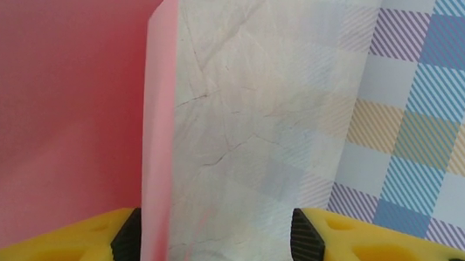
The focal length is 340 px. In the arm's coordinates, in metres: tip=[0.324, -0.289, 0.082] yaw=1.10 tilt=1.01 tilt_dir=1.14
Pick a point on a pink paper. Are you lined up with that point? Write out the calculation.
Pink paper: at (41, 70)
Going straight down, the gripper lands at: (70, 156)
Error right in the picture ≈ -0.003 m
Error up in the picture ≈ 0.034 m
Picture right, in the arm's axes = (cos(yaw), sin(yaw)) = (cos(1.10), sin(1.10)) = (0.454, 0.891)
Picture up, in the arm's axes = (-sin(yaw), cos(yaw)) = (-0.891, 0.454)
Move = error right × picture right + error up × picture up = -0.003 × (0.454, 0.891) + 0.034 × (-0.891, 0.454) = (-0.032, 0.013) m
Goal = tip + move = (0.324, -0.289) + (-0.032, 0.013) = (0.292, -0.276) m
Length of the move = √((-0.032)² + 0.013²) = 0.035 m
Lined up (within 0.02 m)? 0.035 ≥ 0.02, so no
